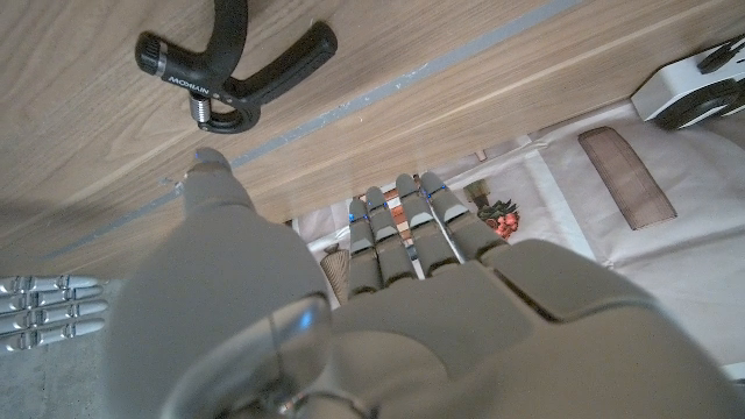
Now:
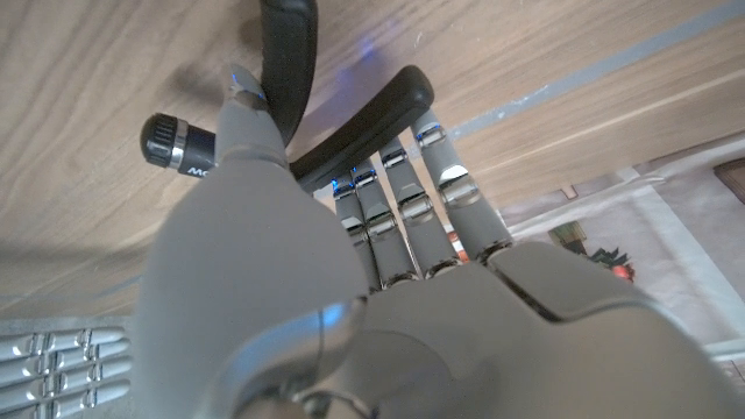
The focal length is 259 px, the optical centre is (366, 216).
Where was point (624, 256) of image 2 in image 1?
[514, 206]
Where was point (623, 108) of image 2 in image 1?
[496, 84]
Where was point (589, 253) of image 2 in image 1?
[491, 204]
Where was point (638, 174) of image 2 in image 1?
[530, 140]
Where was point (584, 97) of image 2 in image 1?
[461, 73]
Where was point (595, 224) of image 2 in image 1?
[497, 181]
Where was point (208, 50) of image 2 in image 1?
[142, 24]
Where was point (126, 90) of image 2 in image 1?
[73, 52]
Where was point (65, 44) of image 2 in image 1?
[19, 13]
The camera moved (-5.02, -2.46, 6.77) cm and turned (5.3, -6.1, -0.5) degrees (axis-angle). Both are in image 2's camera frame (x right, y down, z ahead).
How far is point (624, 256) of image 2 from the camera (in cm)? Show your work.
In image 1: (514, 206)
Lens distortion: small
Without the rotation = (514, 206) rotated by (-5.3, 6.1, 0.5) degrees = (553, 232)
Parallax in x = 553 − 624 = -71 px
Pixels from centre = 553 − 366 = 187 px
Depth = (focal length × move right − pixels from centre × move ahead) ÷ parallax = (259 × (-5.02) − 187 × 6.77) ÷ (-71) = (-1300.18 − 1265.99) ÷ (-71) = -2566.17 ÷ (-71) = 36.1 cm
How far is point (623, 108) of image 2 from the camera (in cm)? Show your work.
In image 1: (496, 84)
Lens distortion: small, but non-square pixels can throw off triangulation
Depth by eye ≈ 25.2 cm
